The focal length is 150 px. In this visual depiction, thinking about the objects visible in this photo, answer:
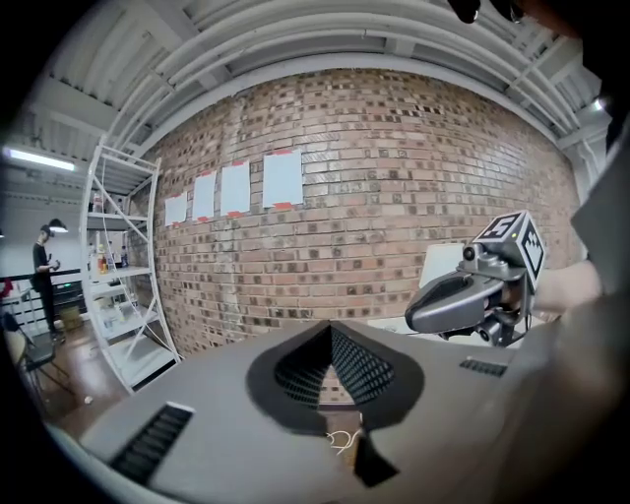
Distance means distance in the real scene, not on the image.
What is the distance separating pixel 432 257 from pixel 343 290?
40.9 cm

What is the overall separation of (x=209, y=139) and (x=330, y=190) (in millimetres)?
981

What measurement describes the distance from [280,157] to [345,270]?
66.7 centimetres

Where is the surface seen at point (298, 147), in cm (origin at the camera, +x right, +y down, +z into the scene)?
(-13.1, -52.4, 68.7)

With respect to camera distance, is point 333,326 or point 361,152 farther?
point 361,152

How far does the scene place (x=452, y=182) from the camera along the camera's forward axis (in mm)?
600

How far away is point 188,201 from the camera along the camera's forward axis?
779 millimetres

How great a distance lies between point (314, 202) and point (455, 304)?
0.66 metres

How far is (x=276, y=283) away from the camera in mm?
720

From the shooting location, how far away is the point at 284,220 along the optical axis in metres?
0.71

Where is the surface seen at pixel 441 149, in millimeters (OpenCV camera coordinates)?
(646, -540, 597)

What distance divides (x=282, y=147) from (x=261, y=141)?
0.15m

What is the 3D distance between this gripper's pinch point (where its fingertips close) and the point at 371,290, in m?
0.62

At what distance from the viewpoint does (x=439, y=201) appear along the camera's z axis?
2.019ft

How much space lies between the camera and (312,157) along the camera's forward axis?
0.68 m

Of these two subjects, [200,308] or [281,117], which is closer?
[281,117]

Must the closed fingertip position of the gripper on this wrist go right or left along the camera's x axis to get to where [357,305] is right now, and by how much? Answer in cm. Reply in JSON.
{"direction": "right", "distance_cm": 15.6}

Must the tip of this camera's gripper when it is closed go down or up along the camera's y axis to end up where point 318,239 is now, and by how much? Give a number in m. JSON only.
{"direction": "up", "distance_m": 0.088}

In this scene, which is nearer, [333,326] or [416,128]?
[333,326]

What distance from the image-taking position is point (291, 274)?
0.71m

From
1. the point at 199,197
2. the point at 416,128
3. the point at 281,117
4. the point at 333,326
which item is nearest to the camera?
the point at 333,326

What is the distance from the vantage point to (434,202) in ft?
2.03

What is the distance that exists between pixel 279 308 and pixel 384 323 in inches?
20.70

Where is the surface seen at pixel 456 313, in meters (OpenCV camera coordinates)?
(0.115, 0.058, 0.097)

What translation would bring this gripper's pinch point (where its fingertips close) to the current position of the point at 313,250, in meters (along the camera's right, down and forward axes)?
(-0.056, -0.037, 0.585)

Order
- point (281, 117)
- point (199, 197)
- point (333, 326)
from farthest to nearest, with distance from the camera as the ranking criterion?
point (199, 197) → point (281, 117) → point (333, 326)

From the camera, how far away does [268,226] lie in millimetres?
717
